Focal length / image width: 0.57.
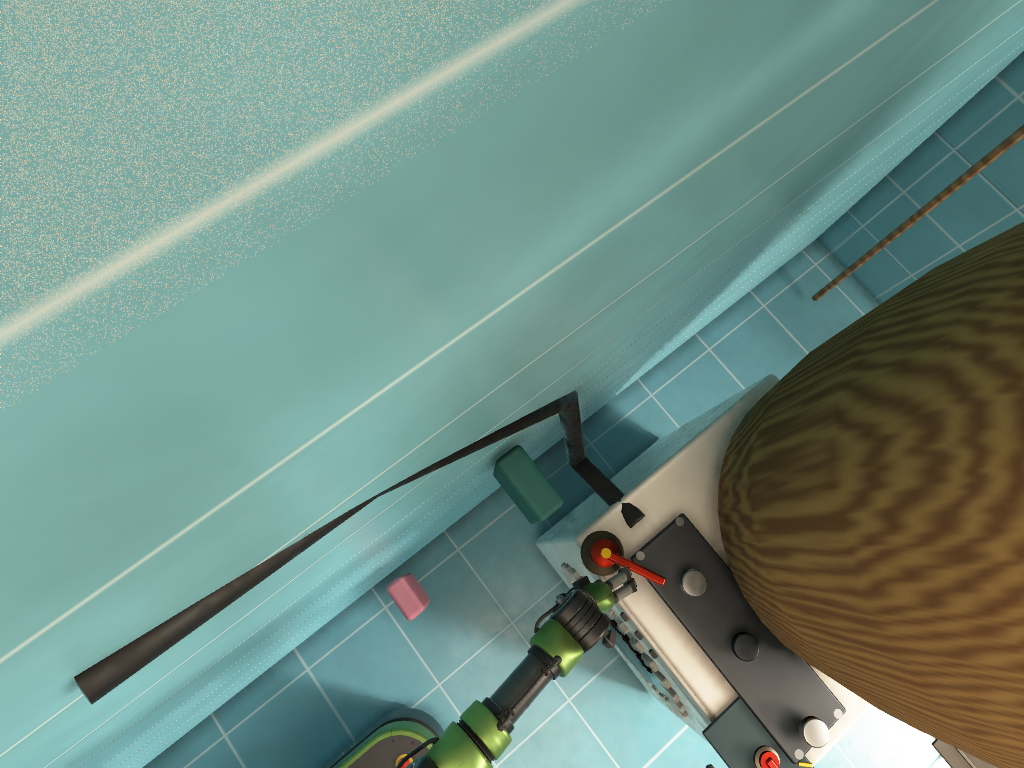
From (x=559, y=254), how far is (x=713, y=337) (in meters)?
2.064

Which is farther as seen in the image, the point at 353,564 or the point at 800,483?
the point at 353,564

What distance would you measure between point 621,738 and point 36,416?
212.9cm

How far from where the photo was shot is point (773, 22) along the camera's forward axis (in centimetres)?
30.0

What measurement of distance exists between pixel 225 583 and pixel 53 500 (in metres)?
0.335

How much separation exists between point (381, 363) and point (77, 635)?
0.262m

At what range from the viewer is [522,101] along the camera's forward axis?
21.0 cm

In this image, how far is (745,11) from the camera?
26.9 centimetres

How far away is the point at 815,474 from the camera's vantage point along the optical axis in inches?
31.02

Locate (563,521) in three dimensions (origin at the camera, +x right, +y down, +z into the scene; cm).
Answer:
(16.4, 43.9, 190.2)

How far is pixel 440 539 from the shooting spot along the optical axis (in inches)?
80.46

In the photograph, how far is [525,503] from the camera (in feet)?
3.562

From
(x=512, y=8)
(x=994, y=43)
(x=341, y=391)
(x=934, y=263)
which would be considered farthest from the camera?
(x=934, y=263)

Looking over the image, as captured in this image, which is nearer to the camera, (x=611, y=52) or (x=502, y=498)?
(x=611, y=52)

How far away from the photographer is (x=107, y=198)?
13.3 centimetres

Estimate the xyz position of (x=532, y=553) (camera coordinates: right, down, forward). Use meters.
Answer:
(0.071, 0.583, 2.049)

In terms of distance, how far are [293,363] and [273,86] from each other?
142mm

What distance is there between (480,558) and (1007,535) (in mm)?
1674

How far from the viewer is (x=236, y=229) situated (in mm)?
168

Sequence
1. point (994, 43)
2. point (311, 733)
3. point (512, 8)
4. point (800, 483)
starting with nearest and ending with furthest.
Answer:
point (512, 8) < point (800, 483) < point (994, 43) < point (311, 733)

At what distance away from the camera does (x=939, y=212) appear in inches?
76.63

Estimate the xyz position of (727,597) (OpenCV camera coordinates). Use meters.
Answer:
(0.433, 0.429, 1.197)

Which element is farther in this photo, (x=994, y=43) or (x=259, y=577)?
(x=994, y=43)
